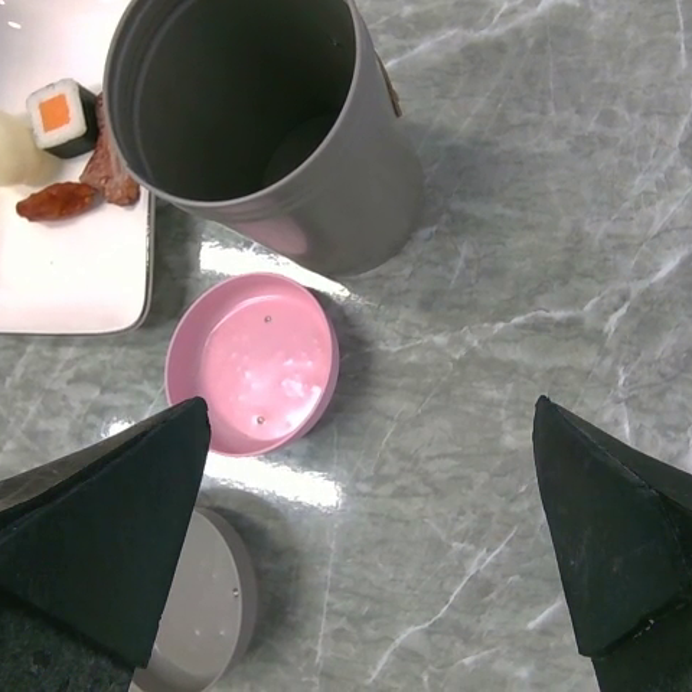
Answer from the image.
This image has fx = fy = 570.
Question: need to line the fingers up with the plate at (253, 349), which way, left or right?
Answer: left

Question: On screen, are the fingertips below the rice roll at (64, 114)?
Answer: yes

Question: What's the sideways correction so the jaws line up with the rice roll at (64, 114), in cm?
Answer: left by 20.9 cm

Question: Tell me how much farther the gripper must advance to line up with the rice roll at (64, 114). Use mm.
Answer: around 267 mm

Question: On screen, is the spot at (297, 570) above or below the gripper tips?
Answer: below

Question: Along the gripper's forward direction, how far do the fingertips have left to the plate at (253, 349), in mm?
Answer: around 145 mm

